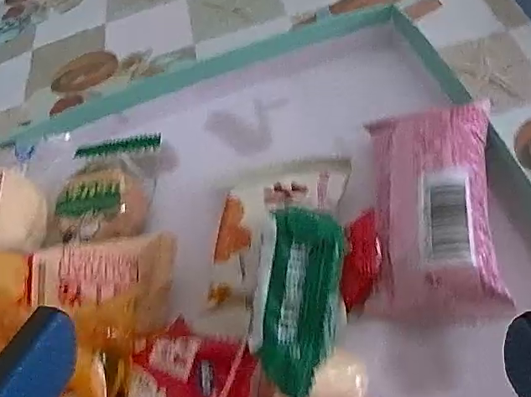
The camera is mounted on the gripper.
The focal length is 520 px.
- To put a marker next to the pink snack packet at (433,195) on the side farthest from the green snack packet at (298,304), should it go on the right or left of the pink snack packet at (433,195) in the photo?
- Right
- If every pixel's x is replaced by the image width minus x, which side of the pink snack packet at (433,195) does the green snack packet at (298,304) land on, left or right?
- Right
- If this photo were flipped upside down, would the pink snack packet at (433,195) appear below the green snack packet at (298,304)?
- Yes
